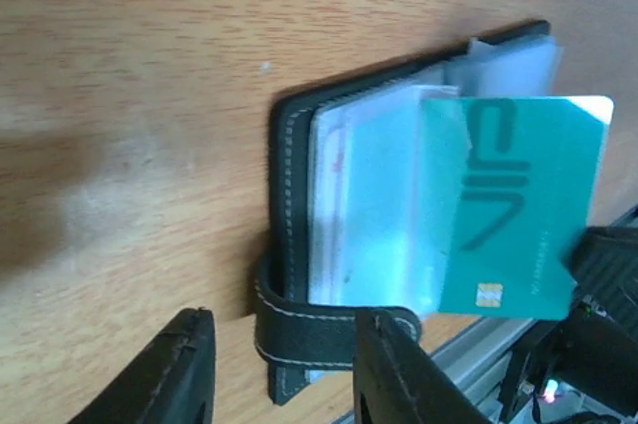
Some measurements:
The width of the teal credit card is 5.4 cm.
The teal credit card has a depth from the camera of 16.7 cm.
